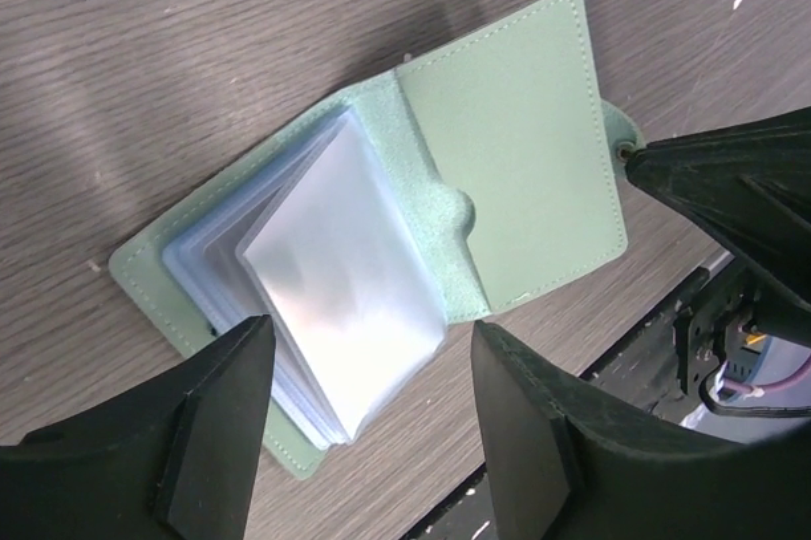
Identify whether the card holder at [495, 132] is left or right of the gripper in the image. right
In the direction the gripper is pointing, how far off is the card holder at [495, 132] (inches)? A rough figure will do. 3 inches
